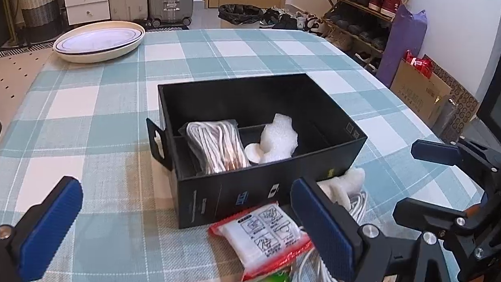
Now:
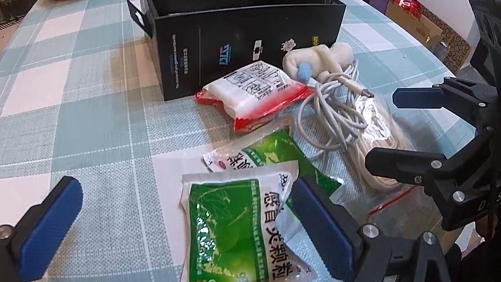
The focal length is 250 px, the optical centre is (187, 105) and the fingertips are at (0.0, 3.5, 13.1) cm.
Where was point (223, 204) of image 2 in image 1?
out of view
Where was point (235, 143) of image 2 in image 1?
[241, 280]
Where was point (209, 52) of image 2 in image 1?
[227, 197]
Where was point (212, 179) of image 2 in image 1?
out of view
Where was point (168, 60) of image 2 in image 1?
[187, 205]
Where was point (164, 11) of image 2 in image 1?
[182, 123]
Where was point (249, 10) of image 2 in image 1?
[271, 166]
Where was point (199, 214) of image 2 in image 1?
out of view
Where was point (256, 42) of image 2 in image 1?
[273, 186]
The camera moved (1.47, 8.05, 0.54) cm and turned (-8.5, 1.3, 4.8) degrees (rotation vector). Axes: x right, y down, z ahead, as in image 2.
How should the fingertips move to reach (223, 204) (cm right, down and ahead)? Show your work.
In image 1: out of view, so can't triangulate
Depth ≈ 12.6 cm
Right of the camera ≈ 1.9 cm
Down from the camera ≈ 5.4 cm
Offset = (right, down, depth) − fingertips = (1.9, 5.4, 12.6) − (0.0, 3.5, 13.1) = (1.9, 1.9, -0.5) cm
If I closed now, would that point be between the fingertips? maybe
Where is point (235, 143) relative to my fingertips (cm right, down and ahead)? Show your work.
In image 1: (241, 280)
Lens distortion: too large to triangulate
Depth ≈ 16.7 cm
Right of the camera = (x − centre x) × depth / focal length = (235 − 187) × 16.7 / 250 = 3.2 cm
Down from the camera = (y − centre y) × depth / focal length = (143 − 105) × 16.7 / 250 = 2.5 cm
Offset = (right, down, depth) − fingertips = (3.2, 2.5, 16.7) − (0.0, 3.5, 13.1) = (3.2, -1.0, 3.6) cm
If I closed now, would that point be between the fingertips? no
